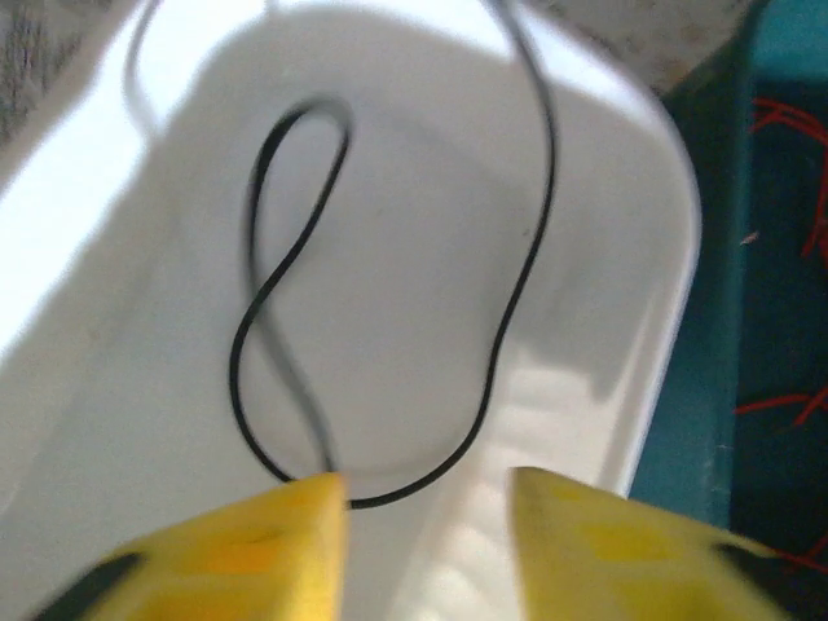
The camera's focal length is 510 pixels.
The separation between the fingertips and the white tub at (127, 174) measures 12.0 cm.
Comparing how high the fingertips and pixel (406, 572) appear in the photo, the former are higher.
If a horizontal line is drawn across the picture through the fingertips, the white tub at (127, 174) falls above it.
